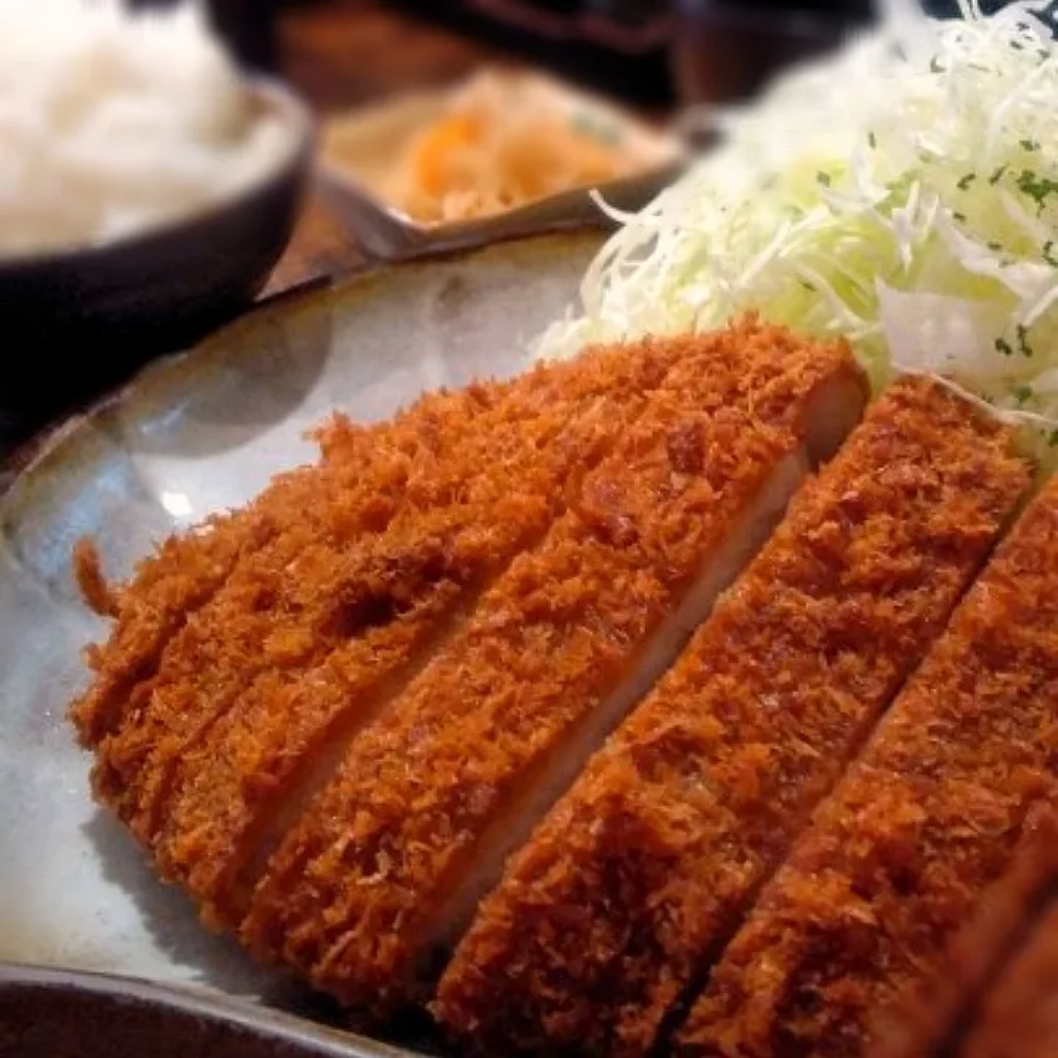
A string stretched from the surface at (495,637) to the surface at (842,300) would measure 0.073 m.
Going straight from the breaded pork cutlet located at (548,666) to the surface at (719,697) covers 0.019 m.
The breaded pork cutlet located at (548,666) has a depth from the camera of 0.247 m.
